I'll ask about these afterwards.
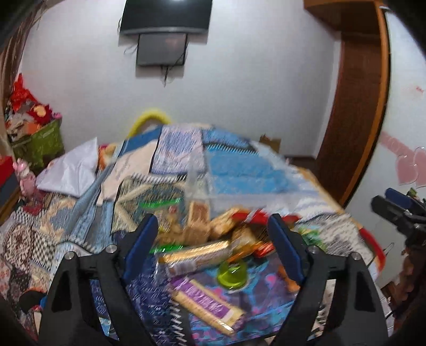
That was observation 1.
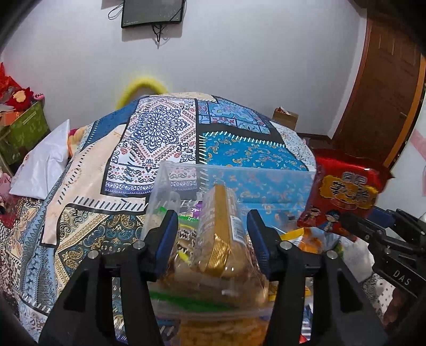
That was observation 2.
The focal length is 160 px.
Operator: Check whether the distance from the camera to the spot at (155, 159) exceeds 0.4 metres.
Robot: nope
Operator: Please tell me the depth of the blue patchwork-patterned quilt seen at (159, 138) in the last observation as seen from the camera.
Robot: 0.32 metres
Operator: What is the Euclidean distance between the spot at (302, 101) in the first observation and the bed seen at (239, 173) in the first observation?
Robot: 1.65 metres
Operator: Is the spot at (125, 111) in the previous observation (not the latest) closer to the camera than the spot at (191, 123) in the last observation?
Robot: nope
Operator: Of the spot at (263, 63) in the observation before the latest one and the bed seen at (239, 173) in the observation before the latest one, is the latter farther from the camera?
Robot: nope
